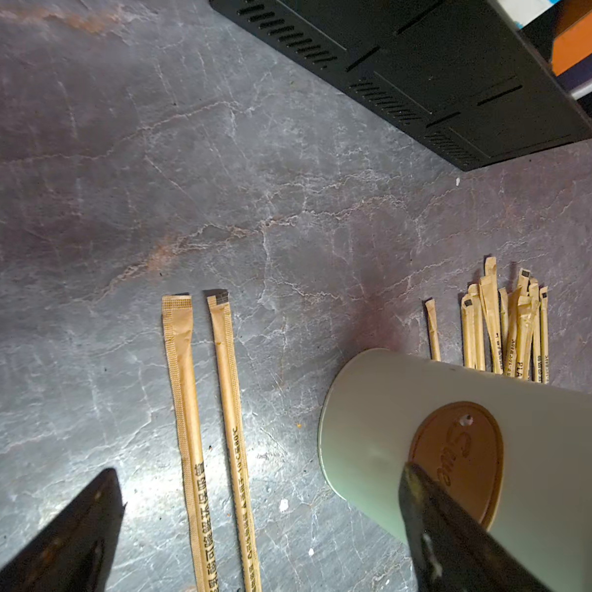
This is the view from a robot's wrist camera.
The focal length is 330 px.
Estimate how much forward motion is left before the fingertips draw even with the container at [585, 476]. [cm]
1.6 cm
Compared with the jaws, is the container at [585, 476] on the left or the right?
right
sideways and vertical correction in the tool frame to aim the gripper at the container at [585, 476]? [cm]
right: 11.7 cm, down: 2.1 cm
